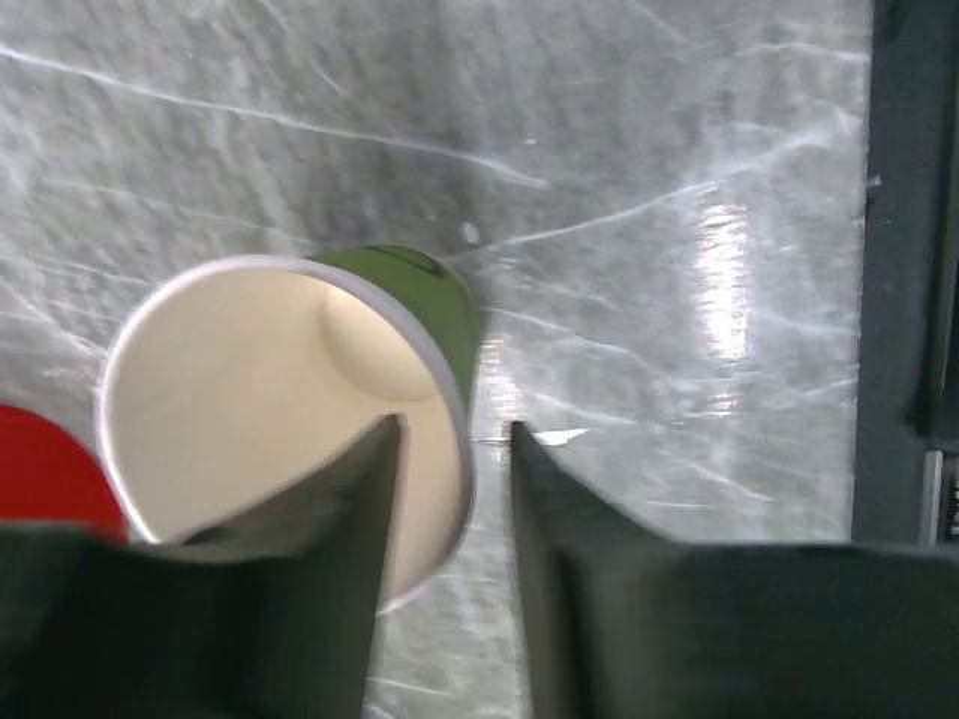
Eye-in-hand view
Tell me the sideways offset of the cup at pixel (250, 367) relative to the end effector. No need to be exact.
6 centimetres left.

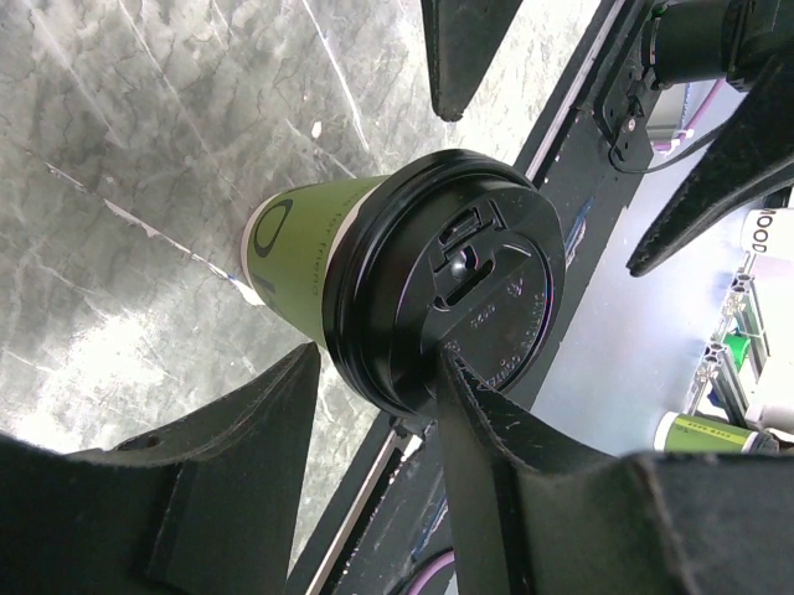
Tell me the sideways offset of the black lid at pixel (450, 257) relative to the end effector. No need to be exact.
2 centimetres right.

